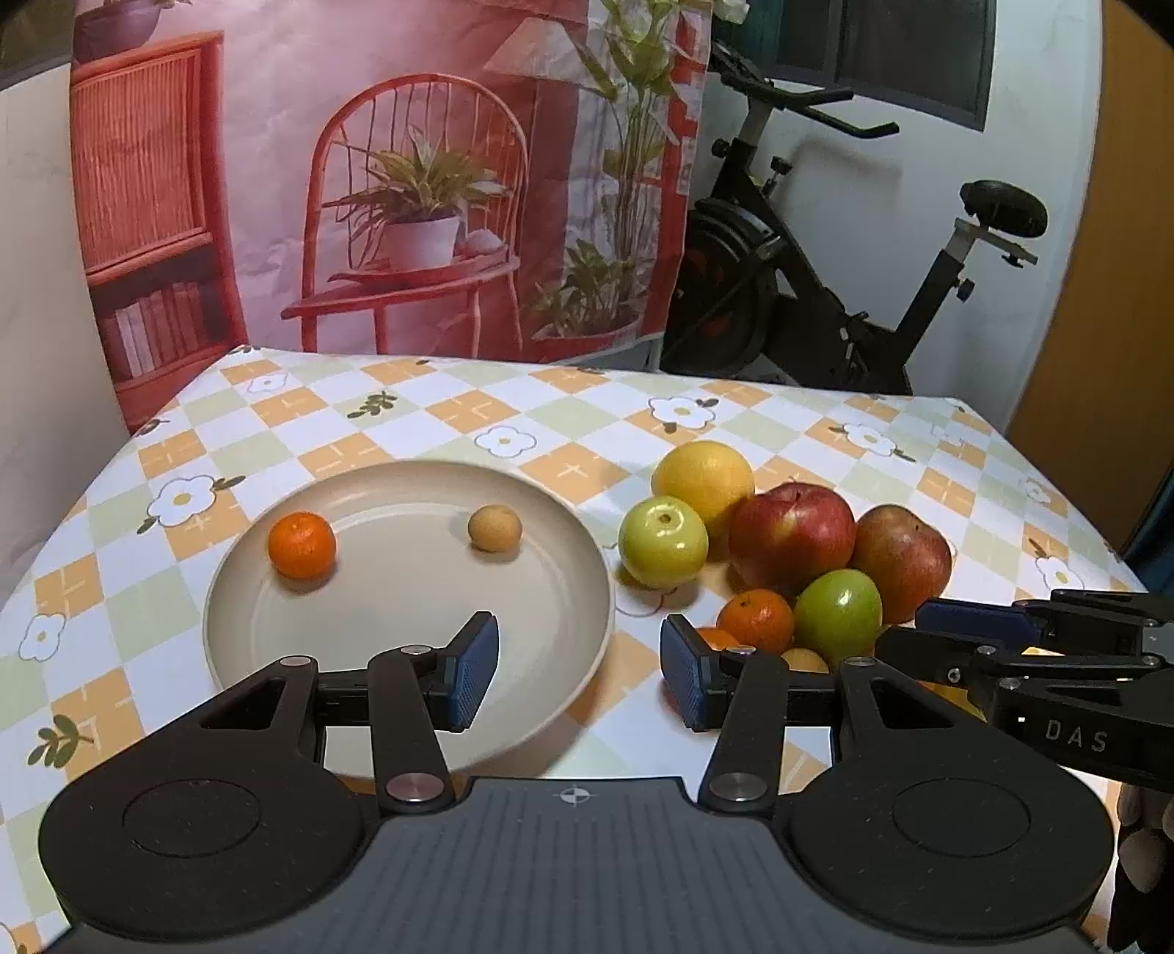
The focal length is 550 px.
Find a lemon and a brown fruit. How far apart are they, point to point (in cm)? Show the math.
Lemon: pixel (706, 475), depth ~ 29.5 cm
Brown fruit: pixel (902, 555), depth ~ 24.6 cm
Offset across the image ~ 10.5 cm
Depth offset = 29.5 - 24.6 = 4.9 cm
Total distance = sqrt(offset across the image**2 + depth offset**2) = sqrt(10.5**2 + 4.9**2) = 11.6 cm
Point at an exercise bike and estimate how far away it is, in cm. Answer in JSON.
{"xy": [731, 312], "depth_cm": 132.9}
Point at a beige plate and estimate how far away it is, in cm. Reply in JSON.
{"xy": [409, 577], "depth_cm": 27.2}
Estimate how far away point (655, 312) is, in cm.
132.6
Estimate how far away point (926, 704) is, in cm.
7.1
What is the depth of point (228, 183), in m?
0.524
